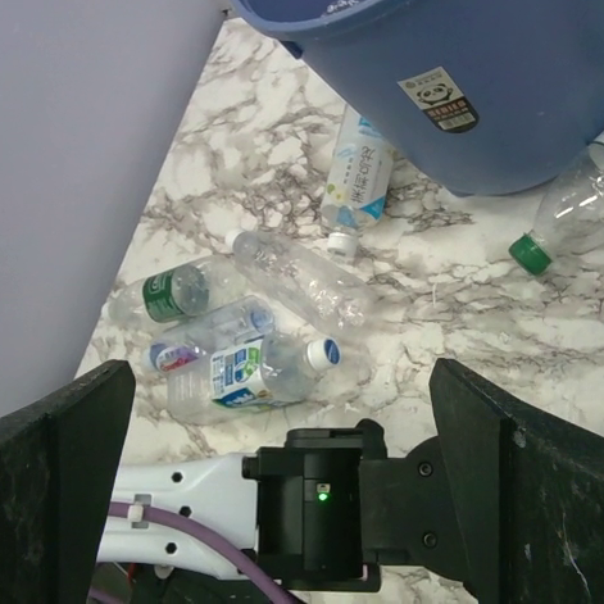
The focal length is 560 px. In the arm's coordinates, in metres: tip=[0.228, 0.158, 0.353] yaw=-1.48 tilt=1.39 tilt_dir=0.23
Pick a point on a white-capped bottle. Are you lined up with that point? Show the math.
White-capped bottle: pixel (260, 373)
Spot straight below the gripper: (578, 496)
Gap right in the picture ≈ -0.244 m
Gap up in the picture ≈ 0.127 m
Picture right, in the arm's axes = (cos(yaw), sin(yaw)) = (cos(-1.48), sin(-1.48)) = (0.091, -0.996)
Picture up, in the arm's axes = (-sin(yaw), cos(yaw)) = (0.996, 0.091)
Move = gap right · picture right + gap up · picture up = -0.244 · (0.091, -0.996) + 0.127 · (0.996, 0.091) = (0.104, 0.255) m
New position = tip + move = (0.228, 0.158) + (0.104, 0.255) = (0.332, 0.413) m
Distance to move = √(0.104² + 0.255²) = 0.275 m
Lined up (within 0.02 m)? 0.275 ≥ 0.02, so no
